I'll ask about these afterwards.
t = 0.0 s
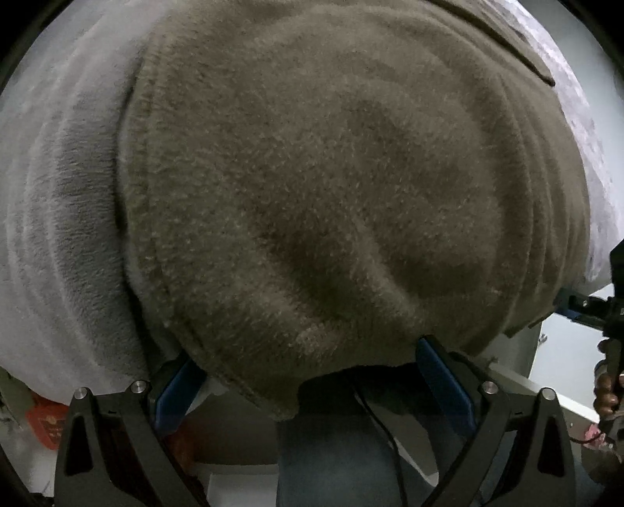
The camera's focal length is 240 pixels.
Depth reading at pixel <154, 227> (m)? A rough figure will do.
Depth: 0.07 m.
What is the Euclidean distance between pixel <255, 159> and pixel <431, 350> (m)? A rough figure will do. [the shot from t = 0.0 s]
Roughly 0.10 m.
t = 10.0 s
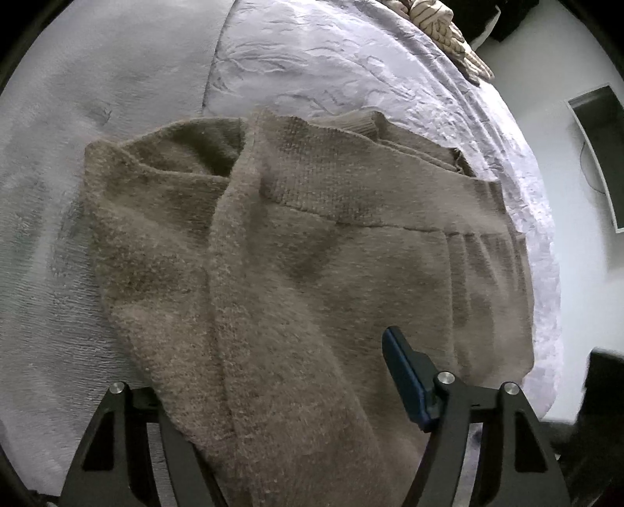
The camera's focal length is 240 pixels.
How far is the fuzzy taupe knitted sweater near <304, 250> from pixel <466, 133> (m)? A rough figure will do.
approx 0.31 m
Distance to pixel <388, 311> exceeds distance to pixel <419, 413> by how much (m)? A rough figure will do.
Looks like 0.07 m.
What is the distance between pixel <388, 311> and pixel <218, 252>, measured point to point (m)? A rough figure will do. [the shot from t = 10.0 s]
I'd say 0.10 m.
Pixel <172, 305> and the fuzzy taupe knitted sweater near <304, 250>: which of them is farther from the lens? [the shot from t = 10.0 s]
Probably the fuzzy taupe knitted sweater near <304, 250>.
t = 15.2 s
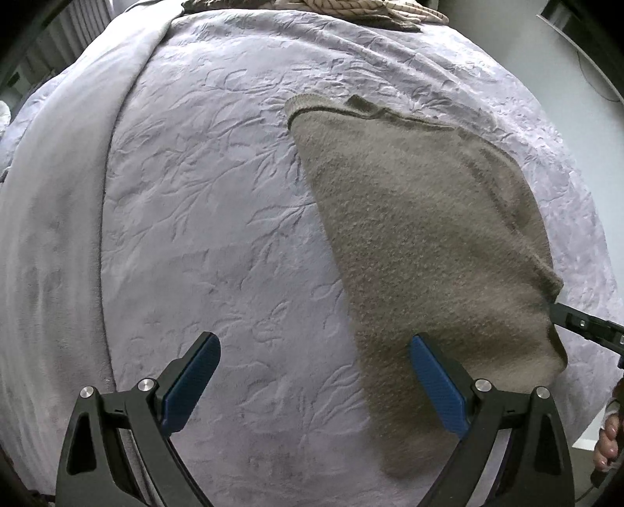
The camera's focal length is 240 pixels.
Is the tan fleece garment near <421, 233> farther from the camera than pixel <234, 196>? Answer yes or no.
No
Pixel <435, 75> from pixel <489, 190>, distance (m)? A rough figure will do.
I get 0.21 m.
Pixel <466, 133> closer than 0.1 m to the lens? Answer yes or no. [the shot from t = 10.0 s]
No
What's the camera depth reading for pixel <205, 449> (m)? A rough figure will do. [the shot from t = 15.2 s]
Around 0.13 m.
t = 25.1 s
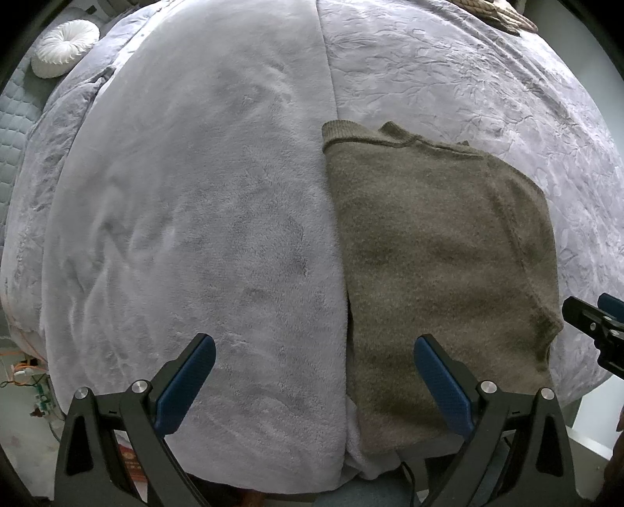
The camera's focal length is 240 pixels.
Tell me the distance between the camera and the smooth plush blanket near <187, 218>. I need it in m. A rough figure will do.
0.22 m.
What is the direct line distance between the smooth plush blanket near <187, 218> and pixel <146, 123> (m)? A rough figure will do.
I get 0.18 m.
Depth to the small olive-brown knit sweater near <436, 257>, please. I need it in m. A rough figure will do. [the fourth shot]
It's roughly 0.16 m from the lens.
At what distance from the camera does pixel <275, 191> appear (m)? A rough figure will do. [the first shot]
0.08 m or so.
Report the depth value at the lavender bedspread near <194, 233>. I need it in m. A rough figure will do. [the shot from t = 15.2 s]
Estimated at 0.17 m.
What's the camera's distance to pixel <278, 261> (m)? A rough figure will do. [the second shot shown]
Estimated at 0.12 m.
